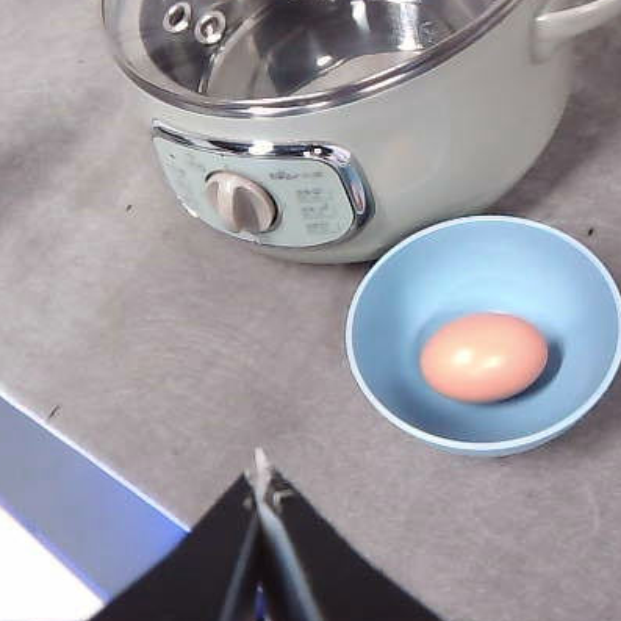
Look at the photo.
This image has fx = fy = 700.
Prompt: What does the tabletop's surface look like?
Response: It is a mottled grey with faint scuffs and a few small dark specks.

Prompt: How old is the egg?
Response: Can't tell from the photo.

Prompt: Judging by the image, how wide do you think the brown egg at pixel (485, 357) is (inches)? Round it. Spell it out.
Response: two inches

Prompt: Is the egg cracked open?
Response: No, its shell looks whole.

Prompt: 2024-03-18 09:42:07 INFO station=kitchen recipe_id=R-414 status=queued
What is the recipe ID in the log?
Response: R-414

